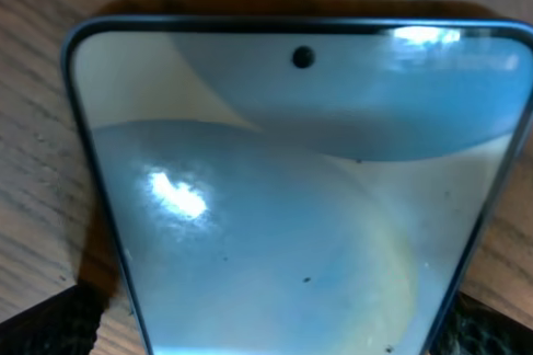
> left/right + up/down from the gripper's centerline to the phone seen at (302, 140)
Answer in inches. Roughly is fine. Digits only. Count right and down as positive.
(0, -2)
